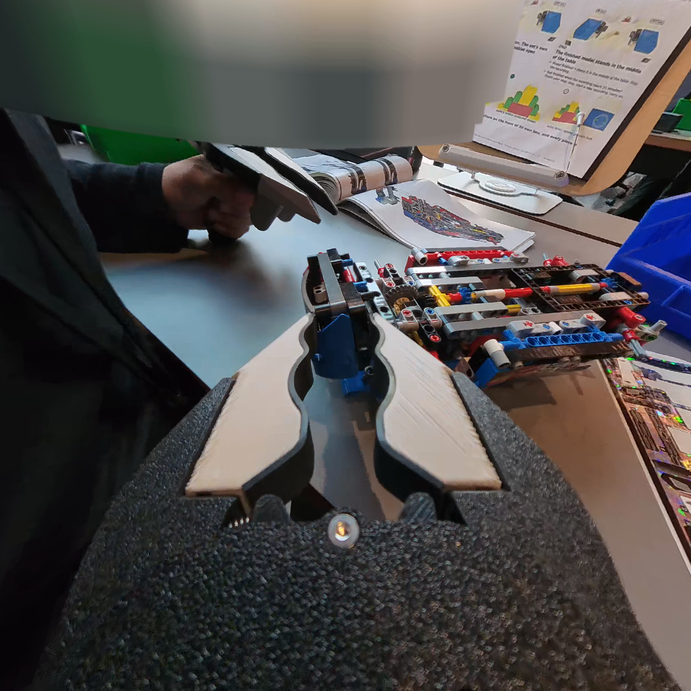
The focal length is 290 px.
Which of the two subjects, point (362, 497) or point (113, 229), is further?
point (113, 229)

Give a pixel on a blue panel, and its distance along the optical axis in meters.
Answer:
(334,351), 0.149 meters

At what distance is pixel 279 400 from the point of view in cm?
8.5

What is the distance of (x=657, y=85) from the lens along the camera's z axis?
40.3 cm

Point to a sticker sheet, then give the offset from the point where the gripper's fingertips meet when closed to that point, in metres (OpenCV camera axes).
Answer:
(654,430), offset (0.229, 0.077, 0.062)

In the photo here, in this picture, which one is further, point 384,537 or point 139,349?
point 139,349

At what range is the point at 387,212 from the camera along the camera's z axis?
43.7cm

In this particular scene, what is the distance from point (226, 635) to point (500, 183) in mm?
782

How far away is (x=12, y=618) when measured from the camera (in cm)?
11.3

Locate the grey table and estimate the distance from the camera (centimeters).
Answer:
[224,291], 29.4 centimeters

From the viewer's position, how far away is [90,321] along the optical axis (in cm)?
17.4

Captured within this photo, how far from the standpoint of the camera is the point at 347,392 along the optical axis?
0.198m

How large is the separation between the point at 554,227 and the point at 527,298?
40.0cm

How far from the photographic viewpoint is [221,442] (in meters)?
0.072

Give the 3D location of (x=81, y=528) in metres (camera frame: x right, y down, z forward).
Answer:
(-0.128, 0.089, 0.141)

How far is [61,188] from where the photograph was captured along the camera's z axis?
0.555ft

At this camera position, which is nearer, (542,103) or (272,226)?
(272,226)

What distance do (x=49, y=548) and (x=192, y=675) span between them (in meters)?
0.150

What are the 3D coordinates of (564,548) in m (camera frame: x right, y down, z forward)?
(0.040, 0.037, 0.053)

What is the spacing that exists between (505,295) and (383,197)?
0.327 metres

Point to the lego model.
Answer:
[486, 299]
